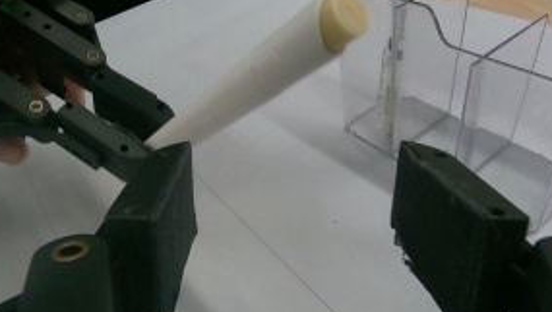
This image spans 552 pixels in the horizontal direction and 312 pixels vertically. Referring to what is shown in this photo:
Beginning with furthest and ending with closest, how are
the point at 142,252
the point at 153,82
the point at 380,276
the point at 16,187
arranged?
1. the point at 153,82
2. the point at 16,187
3. the point at 380,276
4. the point at 142,252

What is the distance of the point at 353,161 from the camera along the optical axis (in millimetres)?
263

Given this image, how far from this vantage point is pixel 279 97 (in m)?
0.326

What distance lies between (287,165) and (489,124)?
4.70 inches

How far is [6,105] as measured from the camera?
0.147m

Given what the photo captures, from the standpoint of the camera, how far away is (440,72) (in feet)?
0.638

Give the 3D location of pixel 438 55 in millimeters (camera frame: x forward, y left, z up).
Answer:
(190, -72, 45)

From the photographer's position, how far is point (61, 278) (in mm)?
59

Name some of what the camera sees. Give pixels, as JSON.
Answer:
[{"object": "organizer", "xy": [525, 64]}, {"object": "tube", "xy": [264, 72]}]

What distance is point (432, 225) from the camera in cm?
8.5

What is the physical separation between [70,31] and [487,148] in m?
0.191

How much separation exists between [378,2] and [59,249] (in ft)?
0.599

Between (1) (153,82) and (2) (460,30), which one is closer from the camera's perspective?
(2) (460,30)

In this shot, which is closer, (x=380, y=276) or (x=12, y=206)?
(x=380, y=276)

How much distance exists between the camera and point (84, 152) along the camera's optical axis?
156 millimetres

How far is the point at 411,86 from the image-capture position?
21.4 centimetres

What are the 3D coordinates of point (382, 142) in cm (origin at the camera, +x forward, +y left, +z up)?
(26.1, -6.5, 0.8)

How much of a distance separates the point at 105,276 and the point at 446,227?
6.0cm
